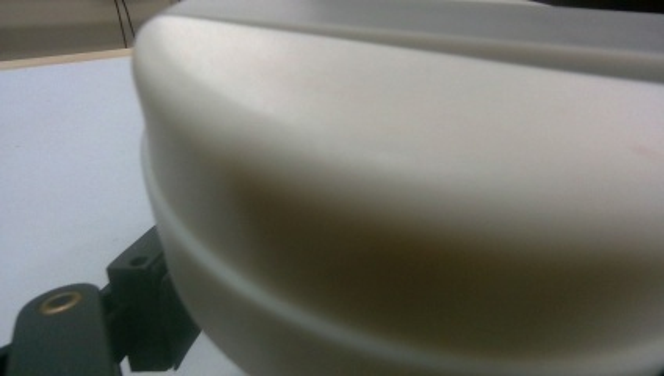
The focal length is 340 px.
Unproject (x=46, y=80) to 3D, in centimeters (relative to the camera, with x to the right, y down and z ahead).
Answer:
(-24.5, -9.2, 28.9)

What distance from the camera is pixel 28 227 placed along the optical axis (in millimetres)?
168

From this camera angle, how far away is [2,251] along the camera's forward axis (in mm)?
156

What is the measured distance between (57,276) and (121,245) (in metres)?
0.027

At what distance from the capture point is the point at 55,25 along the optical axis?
108.7 cm

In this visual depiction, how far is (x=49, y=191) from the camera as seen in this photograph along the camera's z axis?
187 mm

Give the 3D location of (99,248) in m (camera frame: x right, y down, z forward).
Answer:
(-0.111, 0.029, 0.161)

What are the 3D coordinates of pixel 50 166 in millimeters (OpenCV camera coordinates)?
(-170, -13, 204)

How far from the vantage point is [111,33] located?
119.0 cm

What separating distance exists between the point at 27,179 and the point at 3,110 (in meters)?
0.099

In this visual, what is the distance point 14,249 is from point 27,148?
0.309 feet

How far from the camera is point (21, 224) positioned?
16.9 cm

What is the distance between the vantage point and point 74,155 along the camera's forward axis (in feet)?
0.700

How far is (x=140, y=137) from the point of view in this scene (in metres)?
0.234

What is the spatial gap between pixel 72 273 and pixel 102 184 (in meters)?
0.063

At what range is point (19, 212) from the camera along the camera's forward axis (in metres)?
0.175

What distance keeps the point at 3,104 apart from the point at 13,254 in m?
0.170
